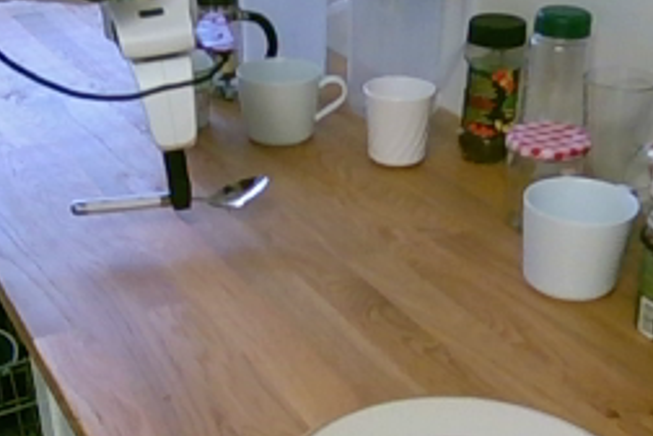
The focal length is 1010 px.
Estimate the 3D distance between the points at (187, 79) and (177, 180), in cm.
15.0
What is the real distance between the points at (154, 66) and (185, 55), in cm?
2.8
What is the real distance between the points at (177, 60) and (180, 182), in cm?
15.9
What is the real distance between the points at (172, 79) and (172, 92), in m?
0.011
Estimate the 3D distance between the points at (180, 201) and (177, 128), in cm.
14.2
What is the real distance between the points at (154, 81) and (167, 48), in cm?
3.0
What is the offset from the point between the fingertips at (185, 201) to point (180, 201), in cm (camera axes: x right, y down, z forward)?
-0.4, 0.2, -1.2
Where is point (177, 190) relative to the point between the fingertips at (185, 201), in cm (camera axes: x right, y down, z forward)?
-0.5, -0.7, -2.1
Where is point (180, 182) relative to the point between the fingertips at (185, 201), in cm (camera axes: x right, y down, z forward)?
-0.2, -1.4, -2.6
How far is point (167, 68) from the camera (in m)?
0.848
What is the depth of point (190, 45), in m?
0.845
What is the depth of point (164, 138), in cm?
87.0
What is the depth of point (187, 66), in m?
0.850
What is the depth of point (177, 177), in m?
0.983
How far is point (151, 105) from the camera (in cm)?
85.4
